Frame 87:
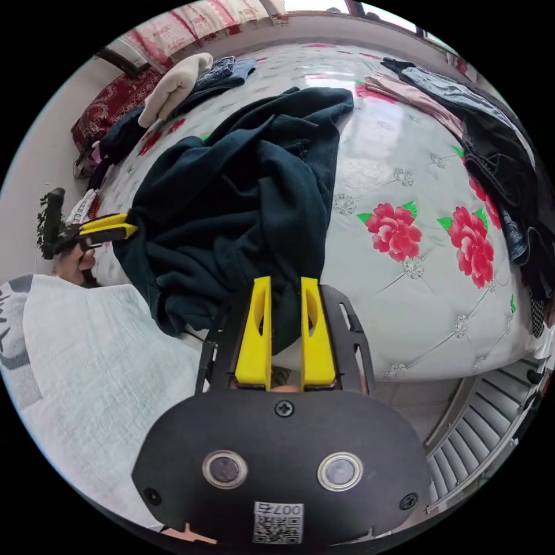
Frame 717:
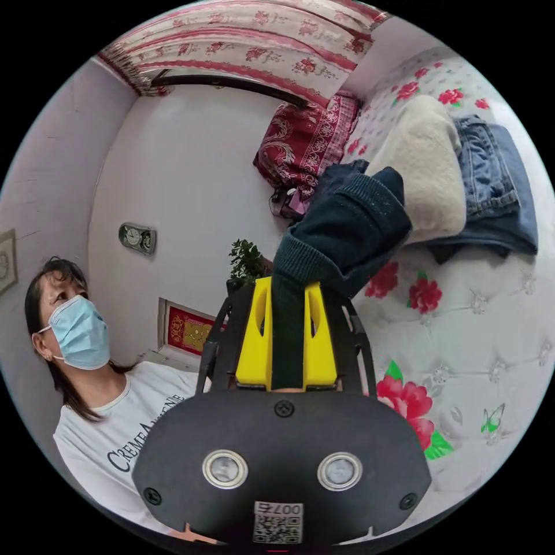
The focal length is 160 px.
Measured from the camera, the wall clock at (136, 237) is 157.1 cm away.
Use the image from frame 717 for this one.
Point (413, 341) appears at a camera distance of 27.7 cm.
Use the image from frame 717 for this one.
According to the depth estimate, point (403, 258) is 38.4 cm from the camera.
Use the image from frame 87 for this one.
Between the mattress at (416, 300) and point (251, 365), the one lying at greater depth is the mattress at (416, 300).
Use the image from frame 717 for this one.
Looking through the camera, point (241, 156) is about 150.4 cm away.
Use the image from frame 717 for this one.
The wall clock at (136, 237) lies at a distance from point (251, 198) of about 157.2 cm.
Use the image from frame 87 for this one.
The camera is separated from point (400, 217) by 19.5 cm.
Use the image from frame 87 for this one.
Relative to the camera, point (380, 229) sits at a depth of 20.2 cm.
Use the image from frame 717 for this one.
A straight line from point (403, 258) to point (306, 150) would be 121.2 cm long.
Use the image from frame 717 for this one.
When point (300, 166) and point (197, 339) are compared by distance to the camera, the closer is point (300, 166).
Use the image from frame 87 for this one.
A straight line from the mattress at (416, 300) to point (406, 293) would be 2.0 cm long.
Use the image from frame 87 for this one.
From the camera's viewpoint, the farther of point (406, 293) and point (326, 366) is point (406, 293).
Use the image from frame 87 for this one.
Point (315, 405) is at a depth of 4.4 cm.
